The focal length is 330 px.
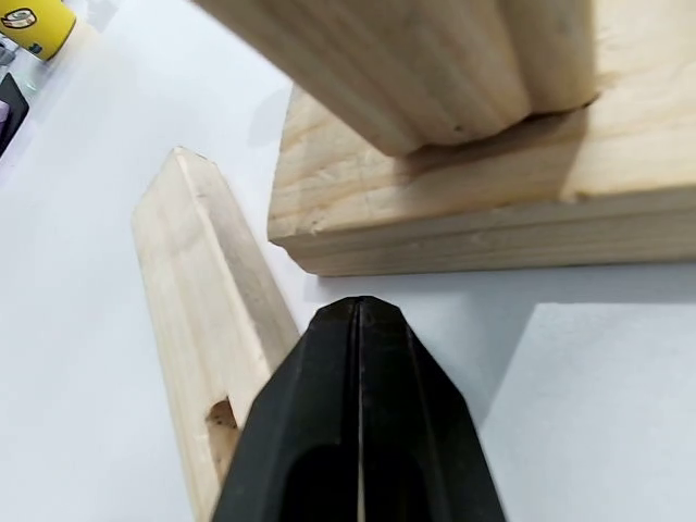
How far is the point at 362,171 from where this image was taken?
0.265 ft

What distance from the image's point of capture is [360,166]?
0.081 metres

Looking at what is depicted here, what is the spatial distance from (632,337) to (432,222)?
46mm

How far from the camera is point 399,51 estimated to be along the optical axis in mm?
52

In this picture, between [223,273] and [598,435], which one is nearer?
[598,435]

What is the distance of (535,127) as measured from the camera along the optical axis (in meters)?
0.064

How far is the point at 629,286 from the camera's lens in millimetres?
70

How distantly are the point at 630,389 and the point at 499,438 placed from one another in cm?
2.7

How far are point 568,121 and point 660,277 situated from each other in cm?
3.8

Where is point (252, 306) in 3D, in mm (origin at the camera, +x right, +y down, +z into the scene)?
(-31, 7, 101)

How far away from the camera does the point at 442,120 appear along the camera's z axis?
0.206 ft

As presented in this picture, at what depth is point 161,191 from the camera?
0.134 meters

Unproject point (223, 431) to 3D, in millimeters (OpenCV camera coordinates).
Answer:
(-37, 42, 93)

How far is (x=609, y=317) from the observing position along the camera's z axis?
69 mm

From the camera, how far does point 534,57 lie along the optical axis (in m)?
0.053

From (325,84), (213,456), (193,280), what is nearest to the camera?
(325,84)

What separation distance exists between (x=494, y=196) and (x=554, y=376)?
1.58 inches

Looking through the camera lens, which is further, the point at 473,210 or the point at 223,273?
the point at 223,273

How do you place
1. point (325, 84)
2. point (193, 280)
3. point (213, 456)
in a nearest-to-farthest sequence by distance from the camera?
point (325, 84) → point (213, 456) → point (193, 280)

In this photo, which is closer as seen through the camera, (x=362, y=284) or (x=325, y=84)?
(x=325, y=84)

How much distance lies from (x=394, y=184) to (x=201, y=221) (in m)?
0.076

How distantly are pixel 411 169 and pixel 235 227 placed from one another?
0.077 metres

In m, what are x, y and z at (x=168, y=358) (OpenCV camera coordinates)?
(-0.063, 0.025, 0.111)
